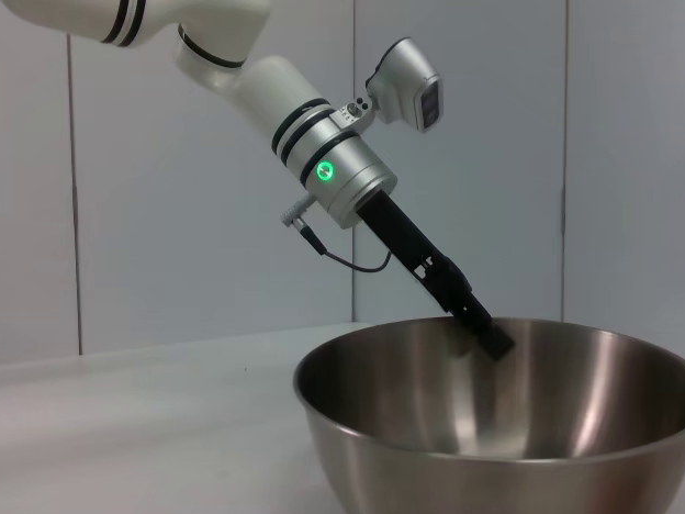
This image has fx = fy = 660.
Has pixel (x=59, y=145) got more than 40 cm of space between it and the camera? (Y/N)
Y
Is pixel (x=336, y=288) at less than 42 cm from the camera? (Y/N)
N
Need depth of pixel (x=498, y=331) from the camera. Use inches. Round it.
roughly 18 in
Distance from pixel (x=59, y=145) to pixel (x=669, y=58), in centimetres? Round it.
roughly 67 cm
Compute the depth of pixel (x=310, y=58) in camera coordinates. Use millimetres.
roughly 966 mm
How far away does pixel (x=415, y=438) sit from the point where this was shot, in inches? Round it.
roughly 18 in
